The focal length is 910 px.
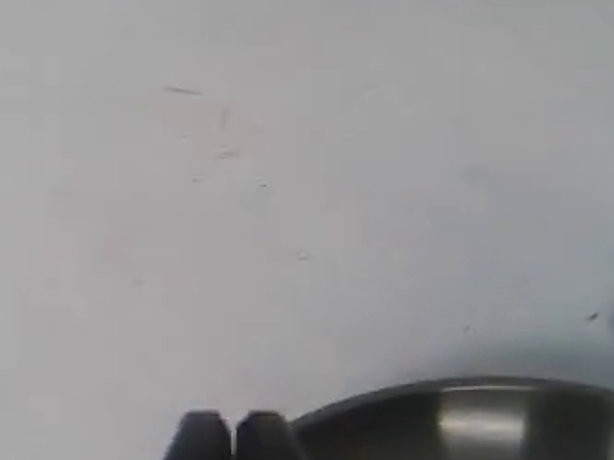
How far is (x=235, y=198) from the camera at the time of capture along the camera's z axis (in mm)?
334

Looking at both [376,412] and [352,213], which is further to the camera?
[352,213]

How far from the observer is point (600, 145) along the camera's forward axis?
1.100 ft

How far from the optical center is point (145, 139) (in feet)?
1.16

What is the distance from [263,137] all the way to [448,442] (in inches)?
5.49

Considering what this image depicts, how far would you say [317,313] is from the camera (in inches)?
11.97

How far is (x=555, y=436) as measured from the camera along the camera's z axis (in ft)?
0.88

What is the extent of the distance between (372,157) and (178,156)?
75 mm

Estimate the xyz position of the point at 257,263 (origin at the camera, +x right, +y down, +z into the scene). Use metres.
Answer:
(-0.017, 0.013, 0.317)

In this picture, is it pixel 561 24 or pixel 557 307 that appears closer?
pixel 557 307

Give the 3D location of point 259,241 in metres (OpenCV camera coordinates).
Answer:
(-0.016, 0.005, 0.322)

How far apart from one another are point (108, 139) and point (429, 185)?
0.419 ft

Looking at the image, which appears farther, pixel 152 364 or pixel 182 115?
pixel 182 115

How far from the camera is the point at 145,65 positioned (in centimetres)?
37.9

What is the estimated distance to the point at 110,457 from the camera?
0.919 feet

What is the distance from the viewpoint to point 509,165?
1.093ft

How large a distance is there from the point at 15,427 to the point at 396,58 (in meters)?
0.20

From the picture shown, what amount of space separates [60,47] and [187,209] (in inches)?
4.45

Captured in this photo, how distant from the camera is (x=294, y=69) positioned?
0.37 metres

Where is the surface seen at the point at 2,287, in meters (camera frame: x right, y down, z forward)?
(-0.110, 0.022, 0.320)

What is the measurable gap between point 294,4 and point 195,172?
97 millimetres
